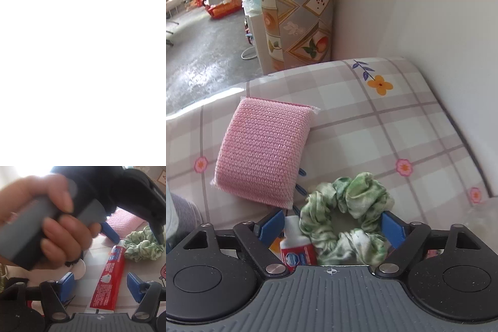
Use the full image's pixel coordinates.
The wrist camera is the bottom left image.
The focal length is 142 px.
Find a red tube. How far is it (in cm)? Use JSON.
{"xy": [111, 279], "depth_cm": 19.2}
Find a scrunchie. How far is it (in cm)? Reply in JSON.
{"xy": [143, 246], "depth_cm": 20.2}
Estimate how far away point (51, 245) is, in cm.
9.4
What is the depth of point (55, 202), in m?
0.094
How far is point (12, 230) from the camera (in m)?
0.079
